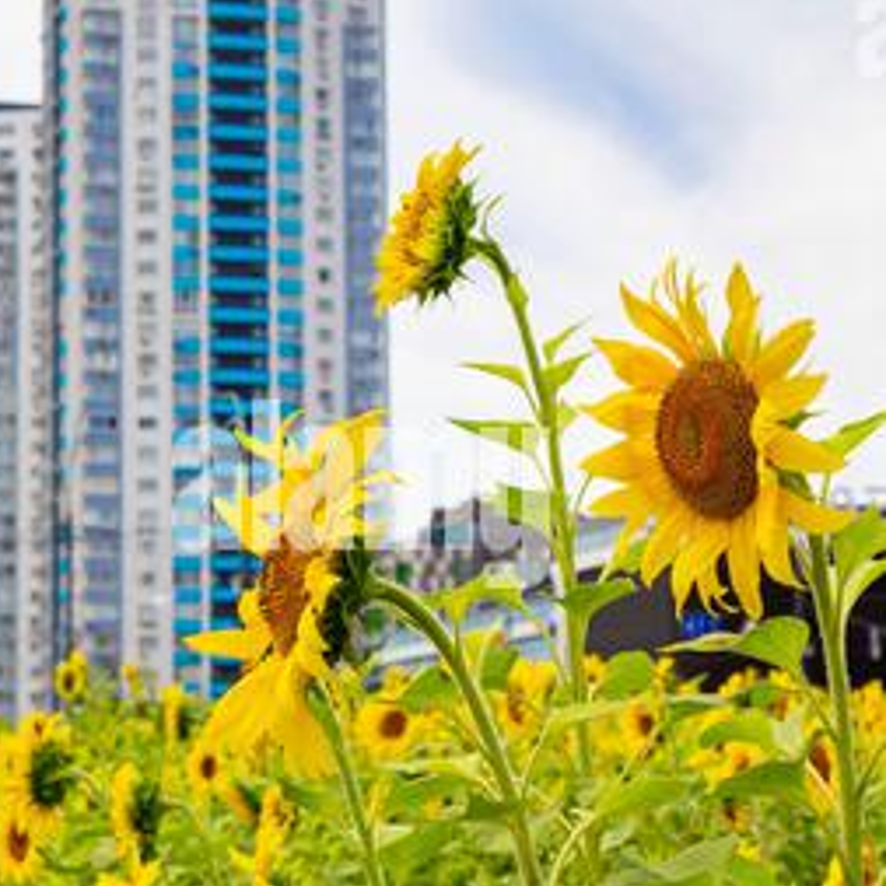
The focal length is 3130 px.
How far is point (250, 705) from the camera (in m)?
2.34
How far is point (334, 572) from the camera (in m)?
2.30
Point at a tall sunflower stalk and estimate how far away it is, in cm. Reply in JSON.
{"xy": [439, 271], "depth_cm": 292.8}
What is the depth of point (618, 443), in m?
2.37
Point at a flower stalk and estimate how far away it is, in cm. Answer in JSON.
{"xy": [845, 817], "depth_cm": 244.2}
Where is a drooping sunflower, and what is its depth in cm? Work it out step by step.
Location: (295, 590)
Endpoints: (253, 751), (327, 428)
Span in the image = sqrt((327 - 253)^2 + (751 - 428)^2) = 331 px
True span ≈ 24.7 cm
Distance = focal length * true span / span in the image = 3130 * 24.7 / 331 = 233.6 cm
